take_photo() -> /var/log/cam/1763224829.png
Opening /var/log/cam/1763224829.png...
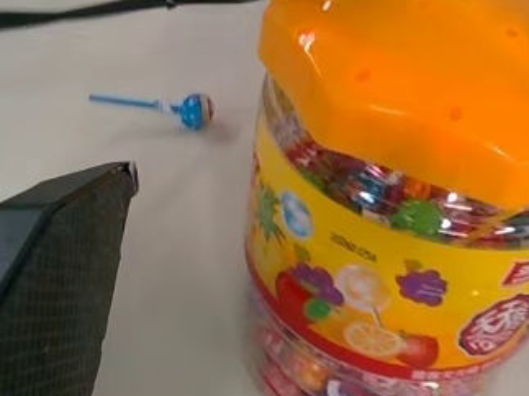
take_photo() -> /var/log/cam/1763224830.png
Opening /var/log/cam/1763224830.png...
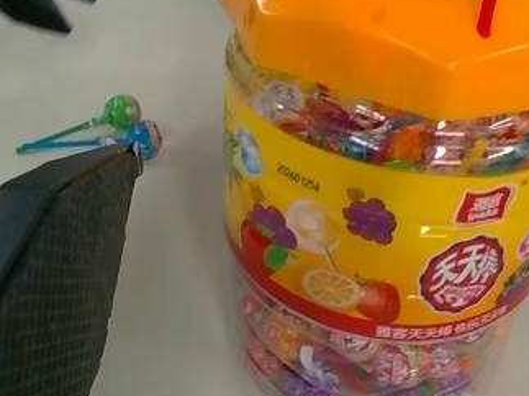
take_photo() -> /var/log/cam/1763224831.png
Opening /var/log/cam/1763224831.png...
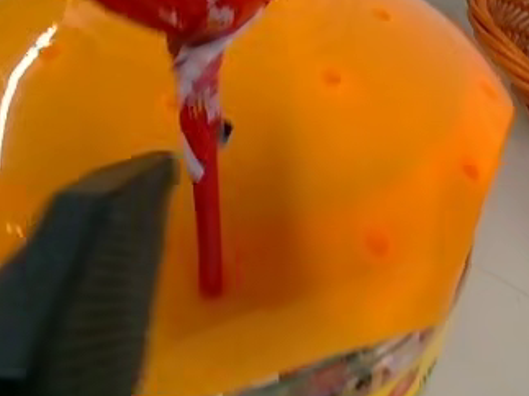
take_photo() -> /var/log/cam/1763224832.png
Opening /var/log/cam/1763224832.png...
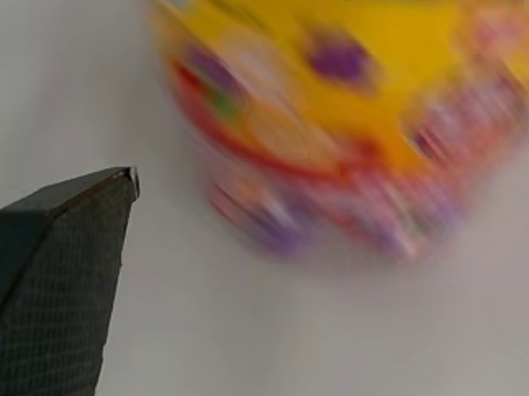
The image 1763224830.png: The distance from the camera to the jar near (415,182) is 19.2 cm.
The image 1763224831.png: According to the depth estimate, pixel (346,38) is 14.5 cm from the camera.
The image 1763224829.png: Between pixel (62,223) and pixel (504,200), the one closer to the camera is pixel (62,223).
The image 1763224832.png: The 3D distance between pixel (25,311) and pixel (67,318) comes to 1.0 cm.
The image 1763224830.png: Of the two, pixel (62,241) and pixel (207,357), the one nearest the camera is pixel (62,241).
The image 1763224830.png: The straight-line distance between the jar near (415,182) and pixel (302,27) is 5.8 cm.
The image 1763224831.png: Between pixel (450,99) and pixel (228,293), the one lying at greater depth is pixel (450,99).
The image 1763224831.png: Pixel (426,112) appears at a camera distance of 13.5 cm.
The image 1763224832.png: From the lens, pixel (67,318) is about 8.0 cm away.
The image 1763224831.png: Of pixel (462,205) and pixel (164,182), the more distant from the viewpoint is pixel (462,205).
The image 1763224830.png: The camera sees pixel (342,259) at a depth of 22.1 cm.
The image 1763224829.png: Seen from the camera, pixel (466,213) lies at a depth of 19.7 cm.
